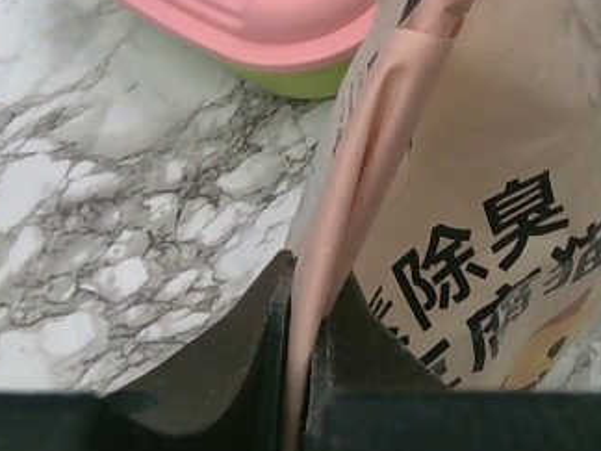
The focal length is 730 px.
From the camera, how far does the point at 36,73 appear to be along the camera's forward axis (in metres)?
0.494

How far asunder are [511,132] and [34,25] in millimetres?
441

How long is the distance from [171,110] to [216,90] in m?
0.031

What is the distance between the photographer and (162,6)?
1.253 ft

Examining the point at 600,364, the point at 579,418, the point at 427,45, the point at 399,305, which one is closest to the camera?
the point at 579,418

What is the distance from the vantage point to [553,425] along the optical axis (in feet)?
0.106

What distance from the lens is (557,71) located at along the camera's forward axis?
0.151 metres

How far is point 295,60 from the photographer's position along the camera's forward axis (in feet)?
1.160

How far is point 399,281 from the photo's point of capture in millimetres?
162

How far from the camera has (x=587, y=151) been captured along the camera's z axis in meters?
0.174

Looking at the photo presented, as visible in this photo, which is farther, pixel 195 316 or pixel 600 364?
pixel 195 316

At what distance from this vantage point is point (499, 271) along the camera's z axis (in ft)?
0.600

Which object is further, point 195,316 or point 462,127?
point 195,316

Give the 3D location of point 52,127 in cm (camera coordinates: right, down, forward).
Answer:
(-15.8, -6.4, 47.3)

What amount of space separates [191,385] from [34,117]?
1.434 feet

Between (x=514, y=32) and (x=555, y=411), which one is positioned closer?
(x=555, y=411)

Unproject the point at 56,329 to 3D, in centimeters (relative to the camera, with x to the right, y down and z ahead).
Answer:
(-13.5, 5.7, 41.6)

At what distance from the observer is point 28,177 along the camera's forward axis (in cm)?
46.0

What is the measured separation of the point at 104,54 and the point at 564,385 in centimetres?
35.0

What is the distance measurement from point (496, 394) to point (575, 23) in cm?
13.7

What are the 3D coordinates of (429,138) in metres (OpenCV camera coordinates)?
(0.026, -0.017, 0.142)

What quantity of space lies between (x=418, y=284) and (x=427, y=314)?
0.011 m

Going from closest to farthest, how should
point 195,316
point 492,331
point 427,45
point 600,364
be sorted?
1. point 427,45
2. point 492,331
3. point 600,364
4. point 195,316
